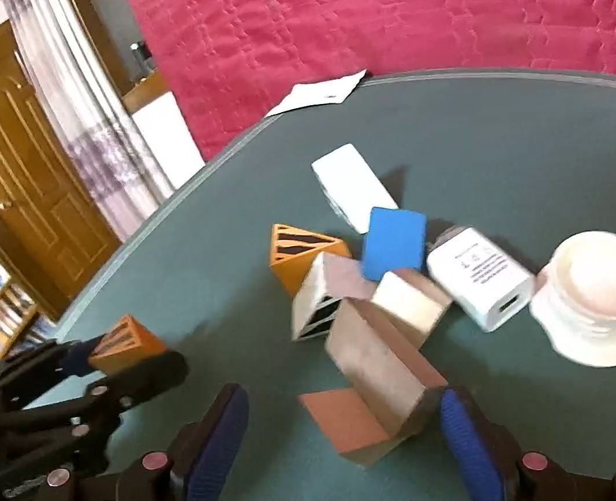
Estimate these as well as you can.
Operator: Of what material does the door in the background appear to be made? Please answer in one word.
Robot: Wood
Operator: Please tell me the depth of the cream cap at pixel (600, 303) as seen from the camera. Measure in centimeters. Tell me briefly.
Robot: The depth is 10.1cm.
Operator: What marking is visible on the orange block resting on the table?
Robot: The orange block bears dark stripes.
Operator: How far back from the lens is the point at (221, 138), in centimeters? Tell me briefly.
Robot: Its depth is about 83.7cm.
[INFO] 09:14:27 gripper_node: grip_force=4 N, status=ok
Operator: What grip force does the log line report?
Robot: 4 N
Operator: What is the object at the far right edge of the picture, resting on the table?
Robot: It is a round, white to cream-coloured object resembling a cap or small jar.
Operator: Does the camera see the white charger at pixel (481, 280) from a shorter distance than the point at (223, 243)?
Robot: yes
